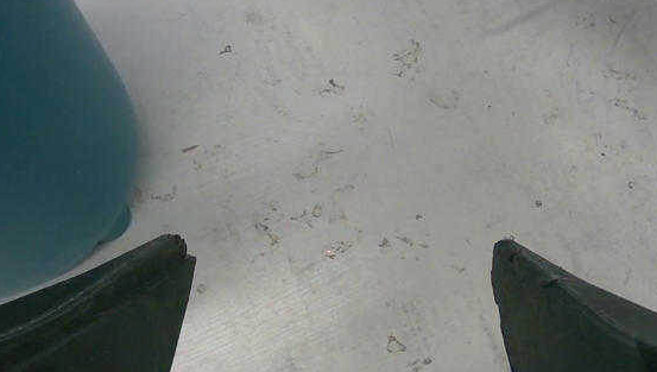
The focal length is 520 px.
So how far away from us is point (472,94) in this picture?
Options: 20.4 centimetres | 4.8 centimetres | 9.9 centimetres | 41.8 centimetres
41.8 centimetres
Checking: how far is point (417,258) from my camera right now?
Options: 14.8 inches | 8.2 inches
14.8 inches
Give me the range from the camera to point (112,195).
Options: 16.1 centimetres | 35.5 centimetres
35.5 centimetres
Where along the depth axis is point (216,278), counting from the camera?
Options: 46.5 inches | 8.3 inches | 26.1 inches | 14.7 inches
14.7 inches
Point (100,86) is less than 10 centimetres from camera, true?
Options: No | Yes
No
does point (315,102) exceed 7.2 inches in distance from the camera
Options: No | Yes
Yes
